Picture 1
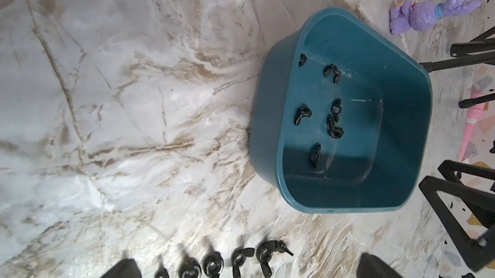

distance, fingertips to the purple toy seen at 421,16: 36.0 centimetres
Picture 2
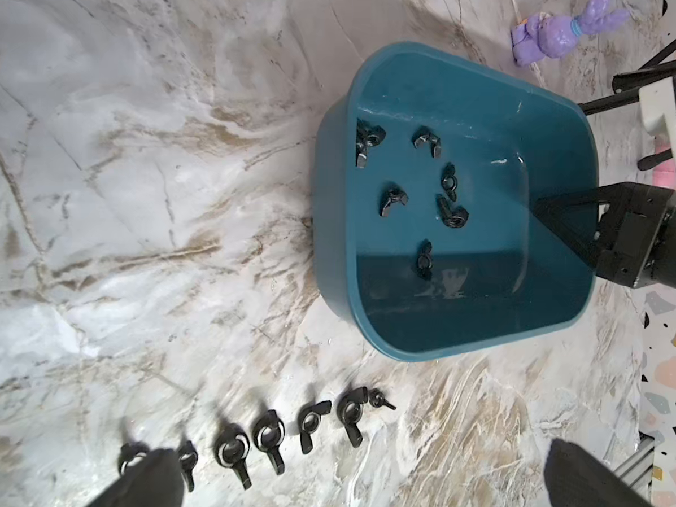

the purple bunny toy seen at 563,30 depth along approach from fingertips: 31.4 centimetres
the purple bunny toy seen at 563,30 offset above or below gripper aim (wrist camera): 9.9 centimetres up
